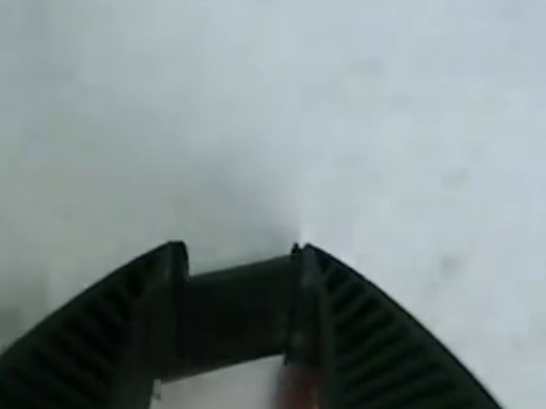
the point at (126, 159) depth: 17.0 cm
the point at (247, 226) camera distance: 16.6 cm
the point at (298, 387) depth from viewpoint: 15.5 cm
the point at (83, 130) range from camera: 17.2 cm
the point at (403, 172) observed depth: 17.3 cm
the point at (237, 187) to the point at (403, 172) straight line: 3.6 cm
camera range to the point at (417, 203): 17.1 cm
